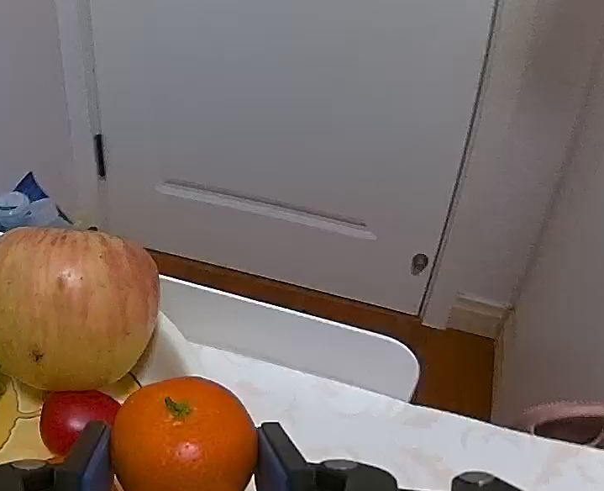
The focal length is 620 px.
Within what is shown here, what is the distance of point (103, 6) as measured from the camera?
1.128 m

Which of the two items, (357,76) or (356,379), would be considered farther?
(357,76)

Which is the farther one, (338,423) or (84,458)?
(338,423)

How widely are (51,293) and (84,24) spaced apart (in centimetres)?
111.5

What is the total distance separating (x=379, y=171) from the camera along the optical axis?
1.222 m

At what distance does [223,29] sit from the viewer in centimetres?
111.4

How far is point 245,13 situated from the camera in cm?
108.5

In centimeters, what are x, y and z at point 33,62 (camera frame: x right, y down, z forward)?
(-51.0, -36.8, 111.0)

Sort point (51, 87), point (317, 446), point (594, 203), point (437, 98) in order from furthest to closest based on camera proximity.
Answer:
1. point (51, 87)
2. point (437, 98)
3. point (594, 203)
4. point (317, 446)

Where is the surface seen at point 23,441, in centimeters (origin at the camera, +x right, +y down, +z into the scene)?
(-11.4, 8.2, 23.3)

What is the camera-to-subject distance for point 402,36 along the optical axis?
1.045 metres

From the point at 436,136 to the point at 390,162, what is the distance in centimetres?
10.9

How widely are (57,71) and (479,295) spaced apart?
101.9cm

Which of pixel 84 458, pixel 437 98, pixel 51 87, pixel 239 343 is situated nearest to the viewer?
pixel 84 458

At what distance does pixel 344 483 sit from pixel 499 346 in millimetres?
1328

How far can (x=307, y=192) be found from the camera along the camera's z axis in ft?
4.248

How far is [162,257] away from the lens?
1.493 meters

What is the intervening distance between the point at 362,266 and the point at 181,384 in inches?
49.44

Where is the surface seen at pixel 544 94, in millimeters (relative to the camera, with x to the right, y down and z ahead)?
(441, -268, 1040)

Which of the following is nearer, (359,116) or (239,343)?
(239,343)

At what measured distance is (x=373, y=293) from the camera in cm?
142.1

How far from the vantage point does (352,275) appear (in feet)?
4.599

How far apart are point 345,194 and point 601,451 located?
3.381ft
